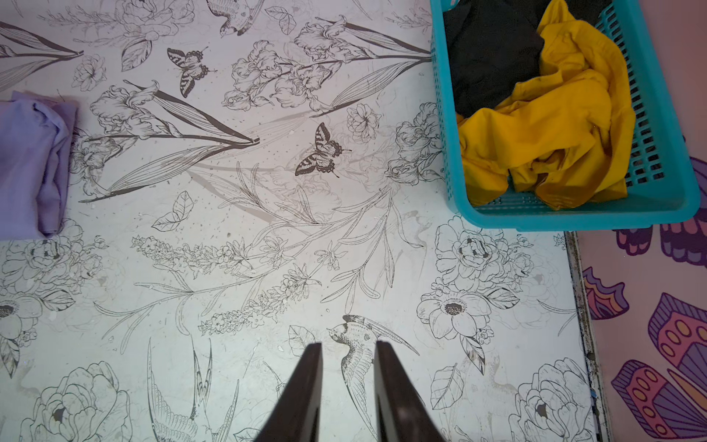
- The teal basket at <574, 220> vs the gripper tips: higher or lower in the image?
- higher
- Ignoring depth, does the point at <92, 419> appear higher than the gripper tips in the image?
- no
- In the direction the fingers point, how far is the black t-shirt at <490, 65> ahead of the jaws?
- 11.8 inches
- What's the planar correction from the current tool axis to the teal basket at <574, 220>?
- 9.2 inches to the right / 1.2 inches down
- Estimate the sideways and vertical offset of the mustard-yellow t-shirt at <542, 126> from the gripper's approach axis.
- 8.4 inches to the right / 1.9 inches up
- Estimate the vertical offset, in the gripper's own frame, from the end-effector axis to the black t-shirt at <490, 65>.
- 4.2 inches up
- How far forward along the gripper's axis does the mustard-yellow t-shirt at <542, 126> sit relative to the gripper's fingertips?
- 8.9 inches
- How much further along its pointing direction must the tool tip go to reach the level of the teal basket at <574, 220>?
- 6.6 inches
